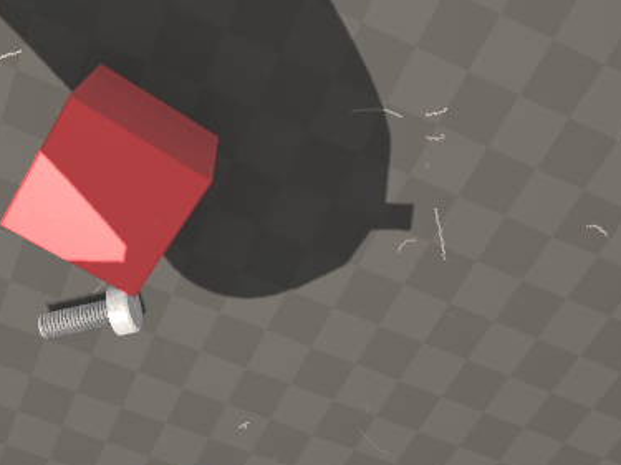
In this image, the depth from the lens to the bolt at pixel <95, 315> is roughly 256 millimetres.
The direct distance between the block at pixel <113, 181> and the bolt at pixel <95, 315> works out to 75 millimetres.
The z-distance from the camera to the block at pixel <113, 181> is 201 millimetres.
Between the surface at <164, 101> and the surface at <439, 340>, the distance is 142 millimetres.
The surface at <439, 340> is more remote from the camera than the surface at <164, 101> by 48 millimetres.
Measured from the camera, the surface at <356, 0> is 231 millimetres away.
